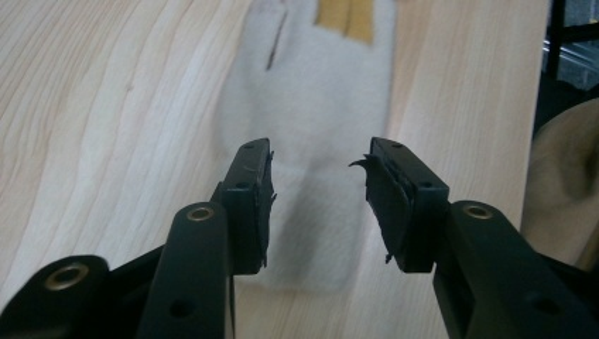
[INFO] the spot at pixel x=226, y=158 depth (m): 0.160
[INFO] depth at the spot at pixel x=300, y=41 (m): 0.165
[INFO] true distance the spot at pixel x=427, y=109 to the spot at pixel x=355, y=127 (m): 0.058
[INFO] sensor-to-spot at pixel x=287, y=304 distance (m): 0.151
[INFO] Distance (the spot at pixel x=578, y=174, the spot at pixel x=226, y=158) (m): 0.235
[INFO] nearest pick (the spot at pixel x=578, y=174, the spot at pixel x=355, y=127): spot at pixel x=355, y=127
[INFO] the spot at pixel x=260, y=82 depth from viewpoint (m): 0.160
